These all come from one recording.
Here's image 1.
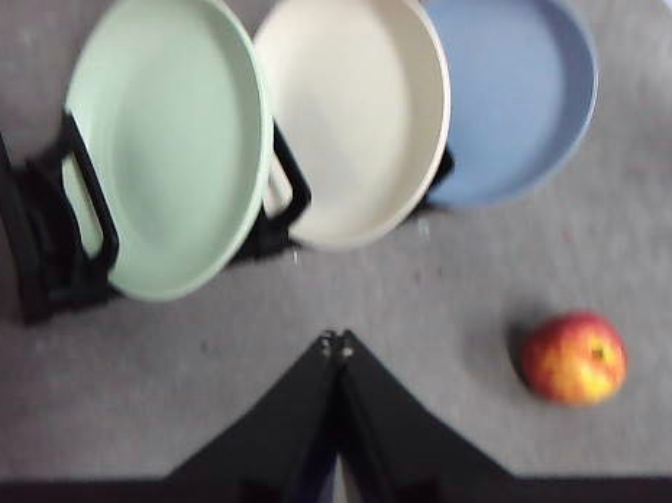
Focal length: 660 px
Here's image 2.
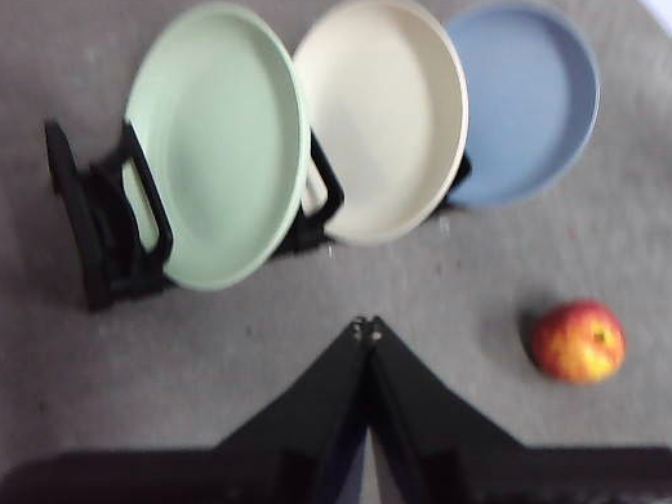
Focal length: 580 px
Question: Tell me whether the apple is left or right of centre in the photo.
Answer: right

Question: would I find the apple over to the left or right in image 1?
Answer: right

